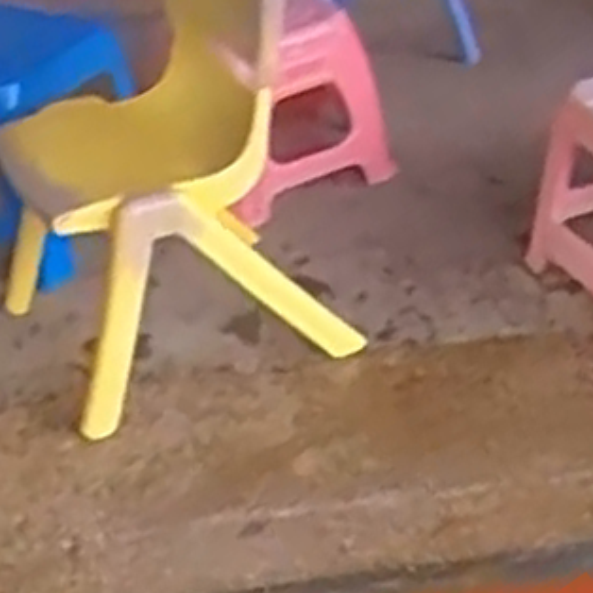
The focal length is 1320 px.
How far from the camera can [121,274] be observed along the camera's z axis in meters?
1.353

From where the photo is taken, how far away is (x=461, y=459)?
1.363 meters

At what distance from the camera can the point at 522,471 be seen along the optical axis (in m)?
1.335

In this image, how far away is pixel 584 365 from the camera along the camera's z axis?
1461mm

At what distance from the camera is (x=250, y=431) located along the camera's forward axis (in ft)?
4.676

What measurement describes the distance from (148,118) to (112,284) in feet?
0.860

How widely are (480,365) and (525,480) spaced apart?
196 millimetres

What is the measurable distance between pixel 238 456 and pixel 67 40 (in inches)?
21.96

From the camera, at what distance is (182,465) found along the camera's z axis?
1368 millimetres

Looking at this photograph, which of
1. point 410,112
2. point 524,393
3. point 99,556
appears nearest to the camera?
point 99,556

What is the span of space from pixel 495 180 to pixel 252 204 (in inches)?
13.18

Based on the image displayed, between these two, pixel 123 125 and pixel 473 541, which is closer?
pixel 473 541

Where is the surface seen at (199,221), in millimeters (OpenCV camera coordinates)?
(-99, -75, 1349)

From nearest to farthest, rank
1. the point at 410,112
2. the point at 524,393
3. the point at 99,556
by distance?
the point at 99,556 < the point at 524,393 < the point at 410,112

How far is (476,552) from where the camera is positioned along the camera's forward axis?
1359 mm

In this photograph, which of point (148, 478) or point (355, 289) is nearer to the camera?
point (148, 478)

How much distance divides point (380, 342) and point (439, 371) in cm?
7.5

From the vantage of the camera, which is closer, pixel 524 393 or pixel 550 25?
pixel 524 393

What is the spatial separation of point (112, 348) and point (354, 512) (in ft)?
1.019

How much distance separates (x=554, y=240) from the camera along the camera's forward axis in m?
1.559

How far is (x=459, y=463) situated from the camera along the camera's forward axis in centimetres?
135.8

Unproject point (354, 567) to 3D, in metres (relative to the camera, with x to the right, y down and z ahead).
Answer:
(0.060, 0.284, 1.368)

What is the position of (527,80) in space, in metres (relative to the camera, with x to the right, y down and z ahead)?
(0.354, -0.329, 2.044)
